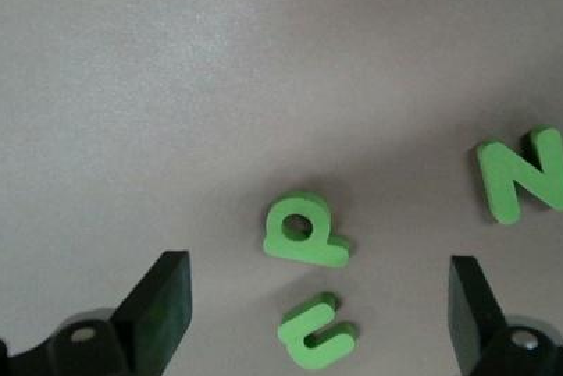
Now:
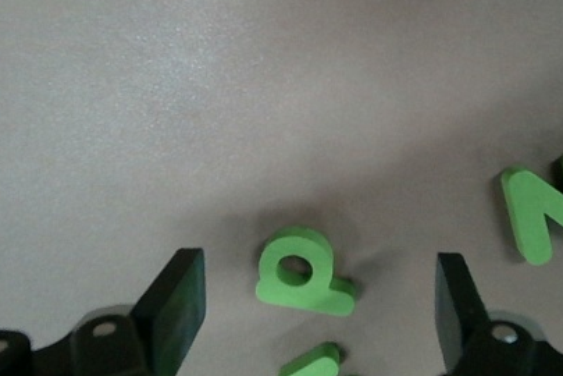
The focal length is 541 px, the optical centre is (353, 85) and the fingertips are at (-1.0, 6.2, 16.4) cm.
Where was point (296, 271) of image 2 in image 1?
[298, 228]
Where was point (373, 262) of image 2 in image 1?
[365, 222]
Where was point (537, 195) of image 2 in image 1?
[507, 164]
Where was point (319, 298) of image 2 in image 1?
[318, 252]
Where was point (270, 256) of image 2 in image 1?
[275, 215]
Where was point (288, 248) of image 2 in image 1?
[291, 208]
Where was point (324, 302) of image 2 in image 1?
[322, 256]
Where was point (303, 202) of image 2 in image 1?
[305, 169]
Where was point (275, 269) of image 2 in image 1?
[280, 226]
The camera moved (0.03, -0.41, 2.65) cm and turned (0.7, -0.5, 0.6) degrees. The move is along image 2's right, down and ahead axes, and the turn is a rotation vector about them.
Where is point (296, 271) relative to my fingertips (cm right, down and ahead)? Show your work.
Same point in image 1: (298, 228)
Lens distortion: small
Corrected for the turn = (298, 228) rotated by (-0.7, 0.5, -0.6) degrees = (304, 236)
Disparity in y = 236 − 271 = -35 px
Pixels from centre = 236 − 85 = 151 px
Depth = (focal length × move down − pixels from centre × move ahead) / disparity = (541 × (-0.41) − 151 × 2.65) / (-35) = (-221.81 − 400.15) / (-35) = -621.96 / (-35) = 17.8 cm
Right of the camera = (x − centre x) × depth / focal length = (296 − 353) × 17.8 / 541 = -1.9 cm
Down from the camera = (y − centre y) × depth / focal length = (271 − 85) × 17.8 / 541 = 6.1 cm
Offset = (right, down, depth) − fingertips = (-1.9, 6.1, 17.8) − (-1.0, 6.2, 16.4) = (-0.9, -0.1, 1.4) cm
Is that point where the fingertips would close? maybe
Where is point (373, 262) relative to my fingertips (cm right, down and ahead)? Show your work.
Same point in image 1: (365, 222)
Lens distortion: small
Corrected for the turn = (365, 222) rotated by (-0.7, 0.5, -0.6) degrees = (371, 229)
Disparity in y = 229 − 262 = -33 px
Pixels from centre = 229 − 85 = 144 px
Depth = (focal length × move down − pixels from centre × move ahead) / disparity = (541 × (-0.41) − 144 × 2.65) / (-33) = (-221.81 − 381.6) / (-33) = -603.41 / (-33) = 18.3 cm
Right of the camera = (x − centre x) × depth / focal length = (373 − 353) × 18.3 / 541 = 0.7 cm
Down from the camera = (y − centre y) × depth / focal length = (262 − 85) × 18.3 / 541 = 6.0 cm
Offset = (right, down, depth) − fingertips = (0.7, 6.0, 18.3) − (-1.0, 6.2, 16.4) = (1.7, -0.2, 1.9) cm
Is that point where the fingertips would close? no
